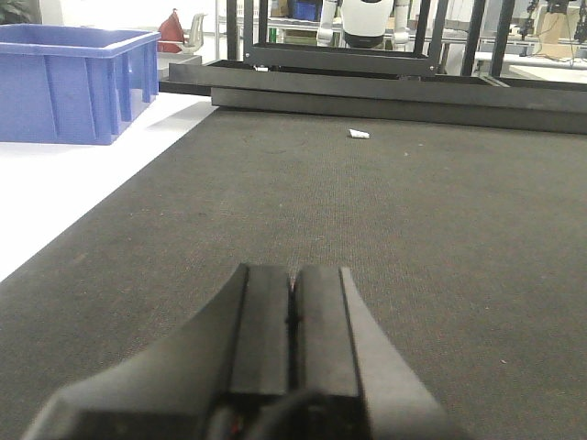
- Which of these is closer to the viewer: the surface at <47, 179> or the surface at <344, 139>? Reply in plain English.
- Of the two, the surface at <47, 179> and the surface at <344, 139>, the one nearest the camera is the surface at <47, 179>.
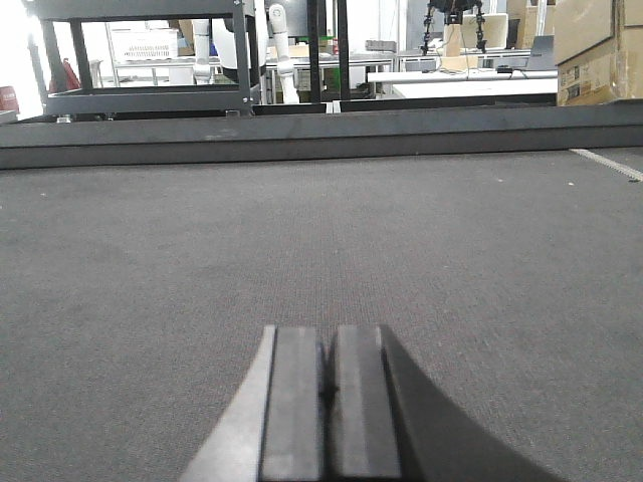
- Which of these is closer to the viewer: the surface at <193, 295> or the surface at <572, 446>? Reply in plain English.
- Of the two, the surface at <193, 295> and the surface at <572, 446>, the one nearest the camera is the surface at <572, 446>.
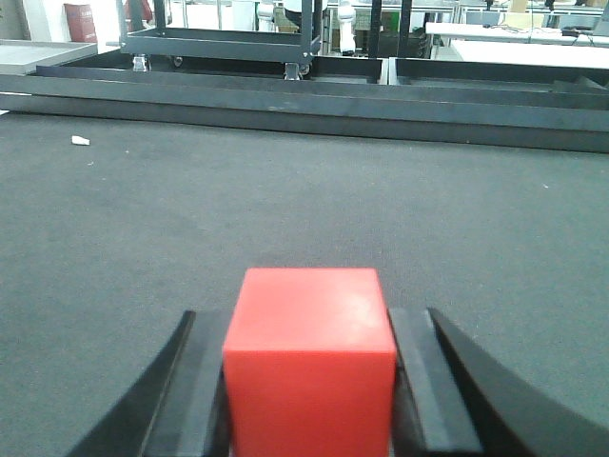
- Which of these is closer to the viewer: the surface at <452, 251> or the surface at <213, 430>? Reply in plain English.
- Of the two, the surface at <452, 251> and the surface at <213, 430>, the one nearest the camera is the surface at <213, 430>.
